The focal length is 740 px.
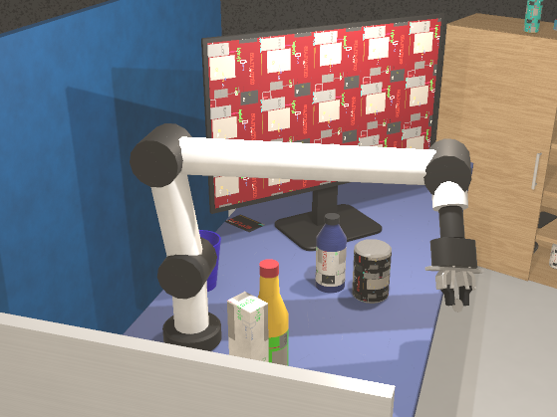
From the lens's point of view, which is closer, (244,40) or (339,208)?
(244,40)

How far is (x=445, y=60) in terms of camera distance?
108.39 inches

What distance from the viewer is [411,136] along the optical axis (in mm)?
1777

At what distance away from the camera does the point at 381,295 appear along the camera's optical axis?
4.755 ft

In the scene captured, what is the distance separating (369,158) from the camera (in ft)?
3.983

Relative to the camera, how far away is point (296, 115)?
159.5 cm

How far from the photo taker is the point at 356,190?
1.967 metres

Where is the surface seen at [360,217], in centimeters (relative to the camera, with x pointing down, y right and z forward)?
(2.2, 19.9, 179.3)

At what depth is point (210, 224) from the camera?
2.364 m

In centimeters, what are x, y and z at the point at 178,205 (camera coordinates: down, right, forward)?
(-0.5, -16.2, 120.9)

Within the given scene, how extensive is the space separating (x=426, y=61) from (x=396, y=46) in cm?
10.3

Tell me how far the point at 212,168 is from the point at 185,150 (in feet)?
0.167

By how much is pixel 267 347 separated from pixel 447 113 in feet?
6.233

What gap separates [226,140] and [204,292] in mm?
275

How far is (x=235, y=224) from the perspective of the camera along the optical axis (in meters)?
1.782

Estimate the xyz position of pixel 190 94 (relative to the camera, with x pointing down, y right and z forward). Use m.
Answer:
(-0.322, -0.246, 2.096)

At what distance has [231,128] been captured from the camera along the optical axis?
5.021 ft

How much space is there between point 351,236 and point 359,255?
280 mm

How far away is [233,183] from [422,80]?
0.523 metres
